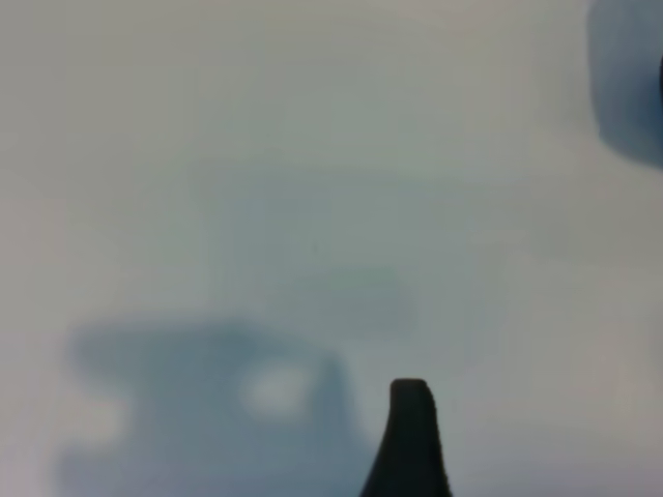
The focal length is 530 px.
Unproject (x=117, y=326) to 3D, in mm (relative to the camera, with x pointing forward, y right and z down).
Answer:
(317, -130, 54)

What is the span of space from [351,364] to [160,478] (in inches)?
4.74

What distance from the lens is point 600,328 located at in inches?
12.71

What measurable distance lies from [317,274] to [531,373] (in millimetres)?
139

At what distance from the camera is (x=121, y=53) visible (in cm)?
35.4

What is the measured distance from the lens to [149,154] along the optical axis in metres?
0.34

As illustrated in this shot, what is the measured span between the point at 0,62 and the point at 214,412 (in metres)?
0.26

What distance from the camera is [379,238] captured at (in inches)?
13.50

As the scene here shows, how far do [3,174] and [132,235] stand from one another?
8.4 cm

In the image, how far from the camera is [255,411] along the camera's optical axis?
12.04 inches

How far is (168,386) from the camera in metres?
0.31

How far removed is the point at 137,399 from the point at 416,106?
25.4cm

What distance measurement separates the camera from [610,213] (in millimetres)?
350

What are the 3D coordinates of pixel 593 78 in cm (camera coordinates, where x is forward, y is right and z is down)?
(37.5, 17.7, -10.9)

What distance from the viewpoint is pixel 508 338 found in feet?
1.05

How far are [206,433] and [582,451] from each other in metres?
0.21

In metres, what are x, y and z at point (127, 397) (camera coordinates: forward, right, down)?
(0.307, -0.120, 0.093)

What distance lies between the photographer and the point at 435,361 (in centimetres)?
31.5
